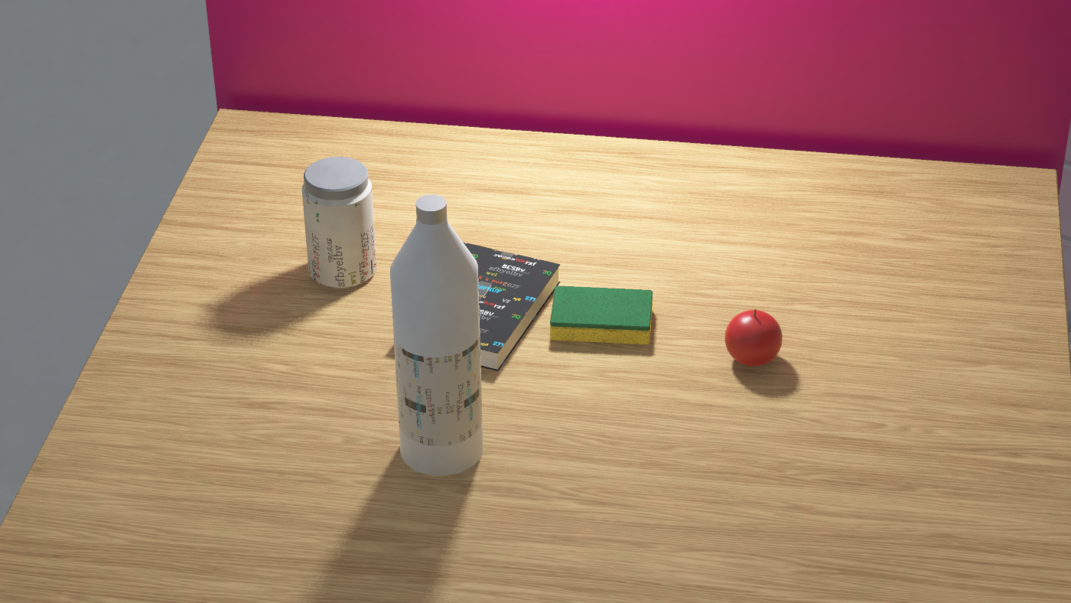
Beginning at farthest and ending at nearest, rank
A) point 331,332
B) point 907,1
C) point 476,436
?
point 907,1
point 331,332
point 476,436

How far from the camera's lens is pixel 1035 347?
246.2 cm

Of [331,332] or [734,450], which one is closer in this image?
[734,450]

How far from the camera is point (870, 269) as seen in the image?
101.85 inches

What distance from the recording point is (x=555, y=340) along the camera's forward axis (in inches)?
97.48

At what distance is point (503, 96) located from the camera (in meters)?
2.852

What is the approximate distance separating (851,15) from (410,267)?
81.8cm

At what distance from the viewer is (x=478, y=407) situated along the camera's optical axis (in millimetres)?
2272

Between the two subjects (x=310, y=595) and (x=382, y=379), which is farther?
(x=382, y=379)

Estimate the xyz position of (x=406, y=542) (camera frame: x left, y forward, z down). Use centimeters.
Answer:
(13.0, 220.6, 24.2)

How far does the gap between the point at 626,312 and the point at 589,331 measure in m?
0.049

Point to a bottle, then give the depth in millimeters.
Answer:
(437, 345), 2190 millimeters

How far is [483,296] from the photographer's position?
250.5 centimetres

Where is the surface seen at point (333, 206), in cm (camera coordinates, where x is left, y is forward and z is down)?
(23.0, 249.1, -10.8)

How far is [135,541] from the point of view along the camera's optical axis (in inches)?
87.03

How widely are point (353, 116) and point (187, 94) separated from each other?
5.478ft

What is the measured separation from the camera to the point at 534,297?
2.503 m

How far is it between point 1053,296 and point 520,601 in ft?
2.604
